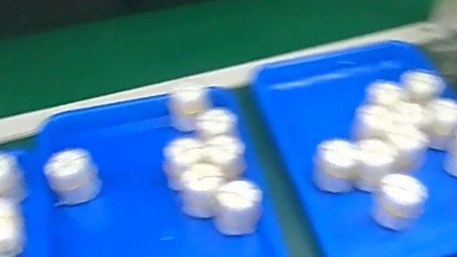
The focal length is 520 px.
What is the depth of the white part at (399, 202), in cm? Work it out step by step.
Endpoints: (400, 173), (400, 231)
True size ≈ 6.3 cm
Size in pixels = 231 - 173 = 58 px
Depth = focal length × true size / size in pixels = 520 × 6.3 / 58 = 56.5 cm
